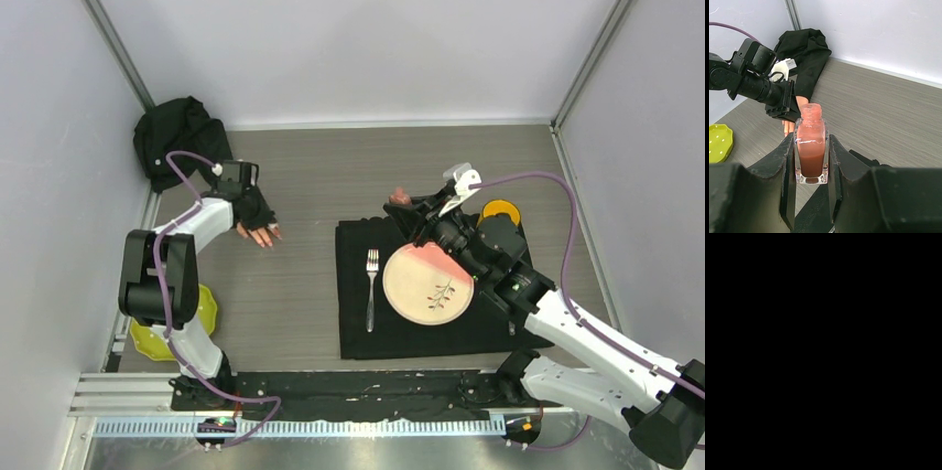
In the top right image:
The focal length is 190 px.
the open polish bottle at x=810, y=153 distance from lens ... 105 mm.
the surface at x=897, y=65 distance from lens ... 674 mm.
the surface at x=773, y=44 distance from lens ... 822 mm.
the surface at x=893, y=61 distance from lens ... 676 mm.
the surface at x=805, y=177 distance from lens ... 114 mm.
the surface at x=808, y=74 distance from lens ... 698 mm.
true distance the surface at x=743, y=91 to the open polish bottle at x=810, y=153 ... 340 mm.
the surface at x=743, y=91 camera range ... 393 mm.
